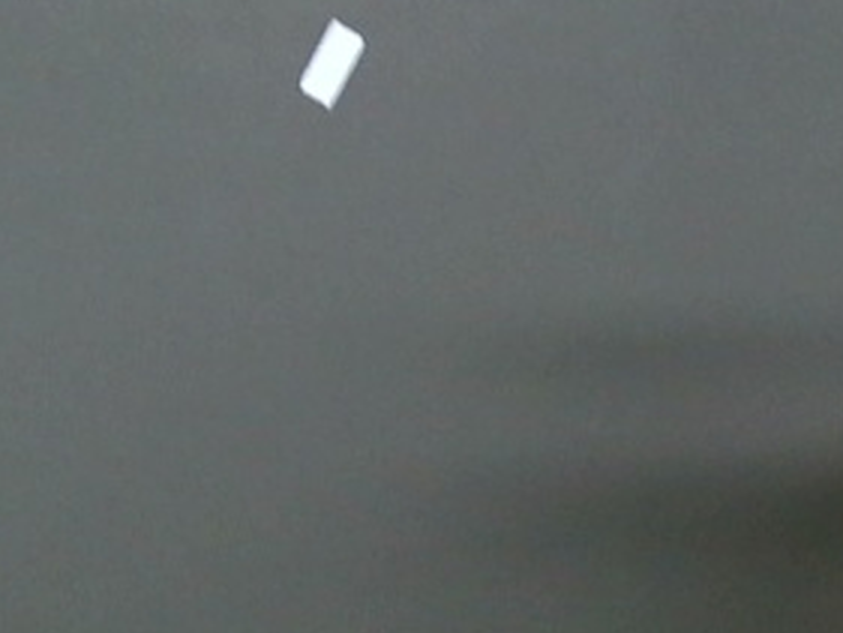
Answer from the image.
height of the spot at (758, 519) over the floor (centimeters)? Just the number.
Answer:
0.0
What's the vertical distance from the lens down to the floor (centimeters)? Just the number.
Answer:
58.6
